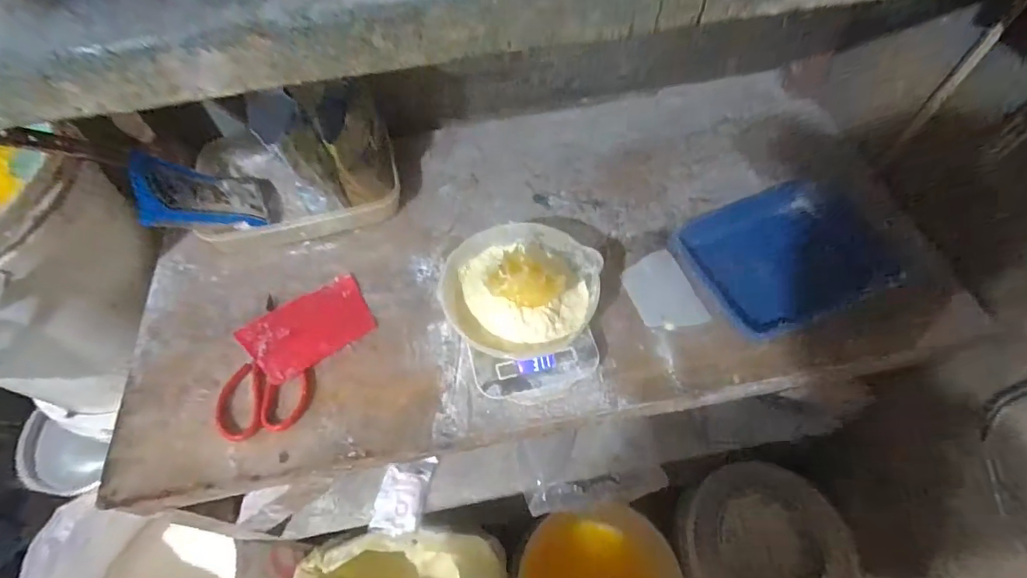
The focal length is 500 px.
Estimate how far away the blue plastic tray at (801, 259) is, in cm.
62.5
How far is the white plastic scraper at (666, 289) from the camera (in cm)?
61.8
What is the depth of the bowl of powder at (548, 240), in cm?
55.1
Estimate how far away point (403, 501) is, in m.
0.806
